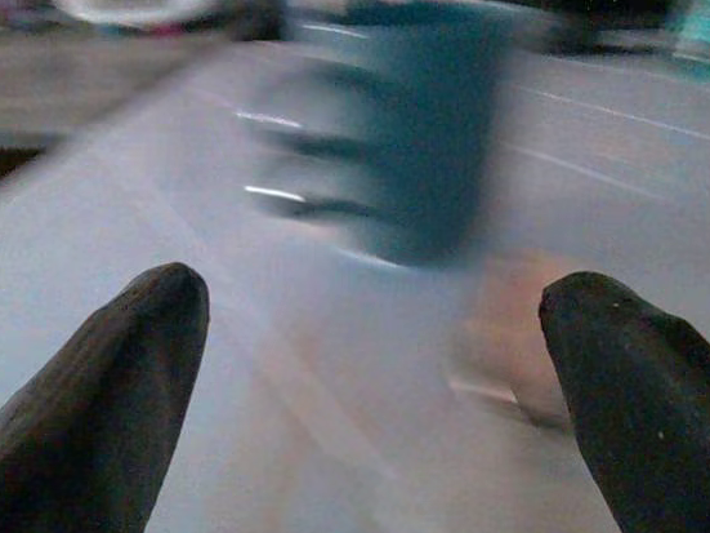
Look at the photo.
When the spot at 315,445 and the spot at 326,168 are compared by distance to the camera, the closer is the spot at 315,445.
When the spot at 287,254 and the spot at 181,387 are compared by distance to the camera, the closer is the spot at 181,387.
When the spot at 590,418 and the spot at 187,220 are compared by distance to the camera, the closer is the spot at 590,418.
